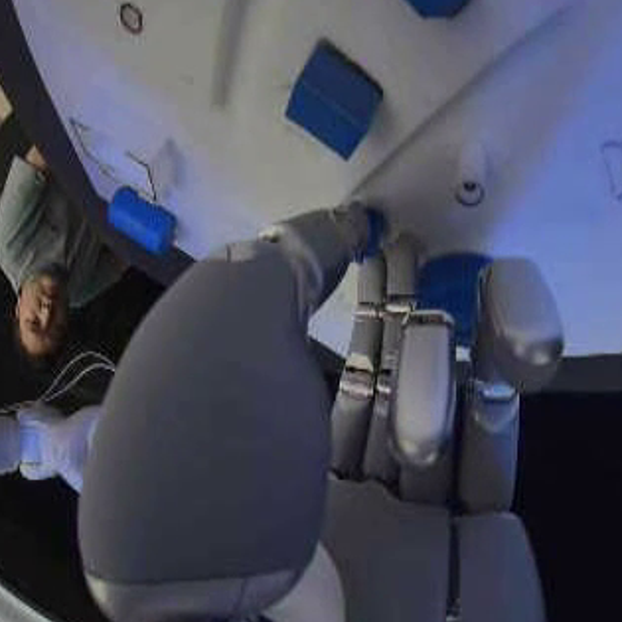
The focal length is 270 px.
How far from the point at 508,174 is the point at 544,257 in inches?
1.58

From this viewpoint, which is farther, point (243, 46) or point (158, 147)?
point (158, 147)

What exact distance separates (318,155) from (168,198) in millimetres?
154

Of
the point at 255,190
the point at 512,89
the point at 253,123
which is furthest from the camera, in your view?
the point at 255,190

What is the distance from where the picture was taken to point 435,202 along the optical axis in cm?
10.2

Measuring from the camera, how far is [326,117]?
64 millimetres

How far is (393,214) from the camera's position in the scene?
0.119 m

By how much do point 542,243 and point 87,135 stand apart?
0.823 ft

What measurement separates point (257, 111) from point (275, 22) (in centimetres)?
3.7

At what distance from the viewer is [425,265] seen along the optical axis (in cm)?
13.4

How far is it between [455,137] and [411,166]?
21 millimetres

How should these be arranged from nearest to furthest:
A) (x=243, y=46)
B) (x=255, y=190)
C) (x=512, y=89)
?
(x=512, y=89), (x=243, y=46), (x=255, y=190)

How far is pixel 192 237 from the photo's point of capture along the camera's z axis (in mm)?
244

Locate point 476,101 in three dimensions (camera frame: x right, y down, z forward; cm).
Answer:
(5.0, -5.1, 6.3)

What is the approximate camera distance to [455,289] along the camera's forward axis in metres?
0.115

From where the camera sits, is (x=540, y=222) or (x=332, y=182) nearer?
(x=540, y=222)

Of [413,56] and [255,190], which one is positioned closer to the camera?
[413,56]

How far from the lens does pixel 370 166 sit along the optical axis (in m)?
0.095

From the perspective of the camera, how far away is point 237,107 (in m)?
0.100

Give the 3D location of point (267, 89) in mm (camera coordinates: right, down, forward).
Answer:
(-16, -66, 86)

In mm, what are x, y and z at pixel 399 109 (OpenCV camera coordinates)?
(27, -49, 71)

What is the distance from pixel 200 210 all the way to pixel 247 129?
3.96 inches

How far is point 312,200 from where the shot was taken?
0.131 meters
